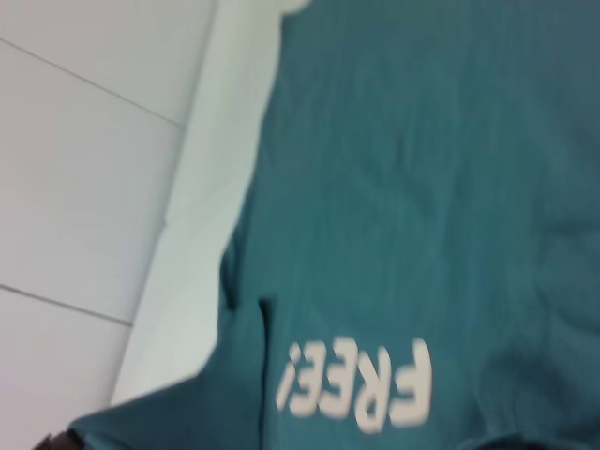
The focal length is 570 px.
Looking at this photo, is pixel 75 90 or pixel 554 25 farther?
pixel 75 90

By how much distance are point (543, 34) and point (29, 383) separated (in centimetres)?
86.1

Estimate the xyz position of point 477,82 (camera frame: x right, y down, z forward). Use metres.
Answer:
(0.120, -0.101, 0.398)

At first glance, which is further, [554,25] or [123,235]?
[123,235]

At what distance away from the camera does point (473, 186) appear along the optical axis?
1.195ft

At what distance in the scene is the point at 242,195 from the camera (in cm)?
72.6

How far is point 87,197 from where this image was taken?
99.4 cm

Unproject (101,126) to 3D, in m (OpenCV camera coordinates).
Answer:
(-0.369, -0.182, 1.036)

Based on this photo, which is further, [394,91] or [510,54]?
[394,91]

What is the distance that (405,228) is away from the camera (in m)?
0.406

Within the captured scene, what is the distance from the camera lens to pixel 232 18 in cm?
110.3

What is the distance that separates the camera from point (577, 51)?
0.326 metres

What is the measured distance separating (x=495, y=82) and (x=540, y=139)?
6.9 cm

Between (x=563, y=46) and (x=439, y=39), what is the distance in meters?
0.135

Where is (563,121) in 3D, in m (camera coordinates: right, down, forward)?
(0.143, -0.058, 0.318)

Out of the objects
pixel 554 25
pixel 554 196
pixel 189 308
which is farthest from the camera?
pixel 189 308

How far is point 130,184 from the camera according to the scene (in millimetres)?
1043

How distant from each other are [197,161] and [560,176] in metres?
0.740

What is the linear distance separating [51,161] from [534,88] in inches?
33.39

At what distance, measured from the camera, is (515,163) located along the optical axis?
1.116 feet

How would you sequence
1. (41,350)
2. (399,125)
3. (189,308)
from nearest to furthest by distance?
1. (399,125)
2. (189,308)
3. (41,350)

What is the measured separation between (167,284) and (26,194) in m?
0.291

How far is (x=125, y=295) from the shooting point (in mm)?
996
